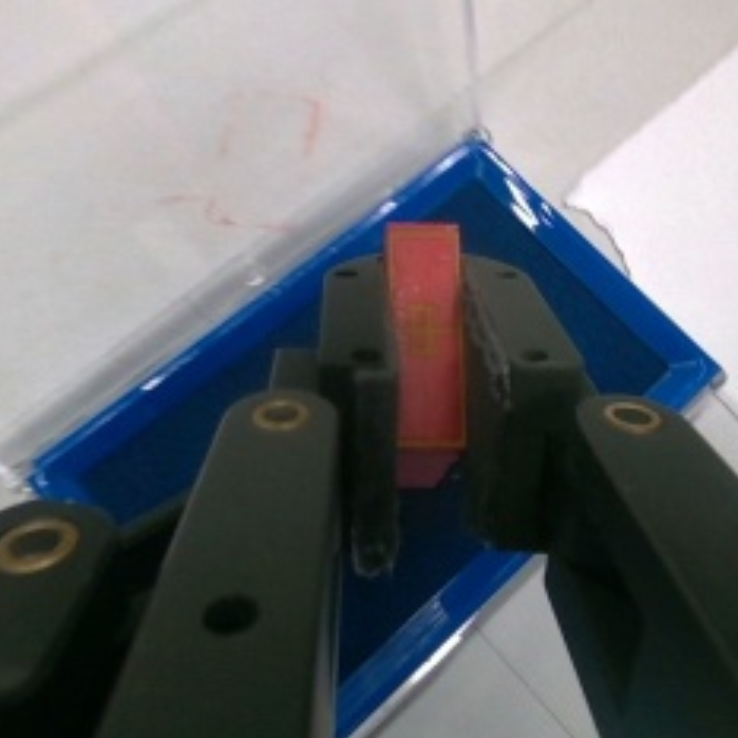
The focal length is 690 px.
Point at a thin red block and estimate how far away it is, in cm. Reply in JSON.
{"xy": [426, 359], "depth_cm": 10.7}
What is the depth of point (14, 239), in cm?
17.5
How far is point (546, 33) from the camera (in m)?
0.206
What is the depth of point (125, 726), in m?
0.045
